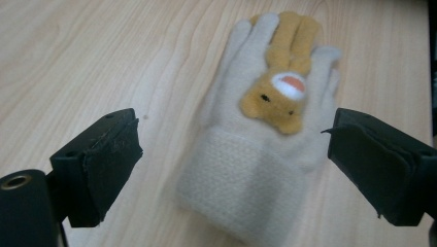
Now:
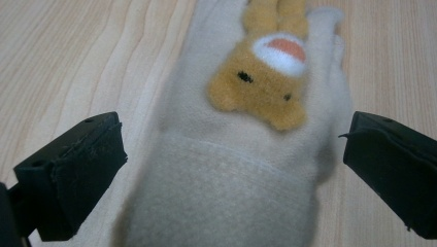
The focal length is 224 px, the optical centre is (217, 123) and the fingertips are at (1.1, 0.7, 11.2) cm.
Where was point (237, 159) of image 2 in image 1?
[256, 148]
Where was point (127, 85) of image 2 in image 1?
[176, 92]
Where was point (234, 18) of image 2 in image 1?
[259, 53]
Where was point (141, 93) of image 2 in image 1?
[186, 98]
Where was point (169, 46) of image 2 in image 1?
[208, 66]
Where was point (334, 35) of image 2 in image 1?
[331, 70]
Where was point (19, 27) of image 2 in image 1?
[100, 42]
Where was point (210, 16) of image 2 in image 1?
[242, 50]
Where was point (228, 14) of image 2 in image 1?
[255, 50]
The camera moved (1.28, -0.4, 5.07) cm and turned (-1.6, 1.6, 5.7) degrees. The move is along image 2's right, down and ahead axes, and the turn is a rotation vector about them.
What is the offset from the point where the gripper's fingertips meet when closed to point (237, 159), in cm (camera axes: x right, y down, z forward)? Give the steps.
In image 1: (256, 148)
Lens distortion: small
With the camera's turn undone = (256, 148) rotated by (1.6, -1.6, -5.7) degrees = (251, 138)
Parallax in y = 138 − 159 = -21 px
Pixels from centre = 138 − 123 = 15 px
Depth = (focal length × move down − pixels from centre × move ahead) / parallax = (224 × (-0.4) − 15 × 5.07) / (-21) = (-89.6 − 76.05) / (-21) = -165.65 / (-21) = 7.9 cm
Right of the camera = (x − centre x) × depth / focal length = (237 − 217) × 7.9 / 224 = 0.7 cm
Down from the camera = (y − centre y) × depth / focal length = (159 − 123) × 7.9 / 224 = 1.3 cm
Offset = (right, down, depth) − fingertips = (0.7, 1.3, 7.9) − (1.1, 0.7, 11.2) = (-0.4, 0.6, -3.3) cm
Between the fingers? maybe
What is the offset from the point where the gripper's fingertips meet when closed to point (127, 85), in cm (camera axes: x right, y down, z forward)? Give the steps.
In image 1: (176, 92)
Lens distortion: small
With the camera's turn undone = (176, 92) rotated by (1.6, -1.6, -5.7) degrees = (166, 90)
Parallax in x = 166 − 127 = 39 px
Pixels from centre = 166 − 217 = -51 px
Depth = (focal length × move right − pixels from centre × move ahead) / parallax = (224 × 1.28 − (-51) × 5.07) / 39 = (286.72 − (-258.57)) / 39 = 545.29 / 39 = 14.0 cm
Right of the camera = (x − centre x) × depth / focal length = (127 − 217) × 14.0 / 224 = -5.6 cm
Down from the camera = (y − centre y) × depth / focal length = (85 − 123) × 14.0 / 224 = -2.4 cm
Offset = (right, down, depth) − fingertips = (-5.6, -2.4, 14.0) − (1.1, 0.7, 11.2) = (-6.7, -3.1, 2.8) cm
Between the fingers? no
